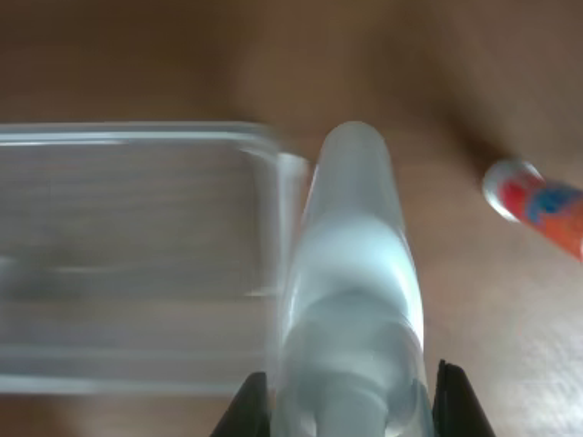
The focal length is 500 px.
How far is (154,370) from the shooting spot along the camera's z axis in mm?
376

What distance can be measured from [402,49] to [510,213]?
4.85 inches

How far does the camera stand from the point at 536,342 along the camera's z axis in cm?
33.2

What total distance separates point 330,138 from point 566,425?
26.2 centimetres

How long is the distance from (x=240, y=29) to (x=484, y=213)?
7.85 inches

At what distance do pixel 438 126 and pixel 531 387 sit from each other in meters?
0.19

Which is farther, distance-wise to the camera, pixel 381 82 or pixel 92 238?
pixel 92 238

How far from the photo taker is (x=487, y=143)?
31.3 centimetres

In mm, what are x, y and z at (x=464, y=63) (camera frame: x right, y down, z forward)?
(109, -98, 307)

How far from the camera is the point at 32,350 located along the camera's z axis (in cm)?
38.7

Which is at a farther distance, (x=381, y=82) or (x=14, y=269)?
(x=14, y=269)

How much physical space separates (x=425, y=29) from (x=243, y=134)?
0.442 feet

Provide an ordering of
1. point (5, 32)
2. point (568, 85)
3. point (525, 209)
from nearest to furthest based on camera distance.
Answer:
point (525, 209), point (568, 85), point (5, 32)

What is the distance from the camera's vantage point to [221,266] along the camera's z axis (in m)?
0.35

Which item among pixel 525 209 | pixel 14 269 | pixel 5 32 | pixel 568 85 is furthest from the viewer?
pixel 14 269

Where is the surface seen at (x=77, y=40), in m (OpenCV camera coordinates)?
(-0.142, -0.119, 0.339)

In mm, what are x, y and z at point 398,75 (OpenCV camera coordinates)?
(69, -91, 314)

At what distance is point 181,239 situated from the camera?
0.35 meters

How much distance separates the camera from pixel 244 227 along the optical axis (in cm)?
34.6

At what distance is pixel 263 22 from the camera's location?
1.049 ft

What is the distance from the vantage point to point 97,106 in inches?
13.59

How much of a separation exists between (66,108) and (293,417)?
0.33 m

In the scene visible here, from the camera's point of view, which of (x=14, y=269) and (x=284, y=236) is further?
(x=14, y=269)
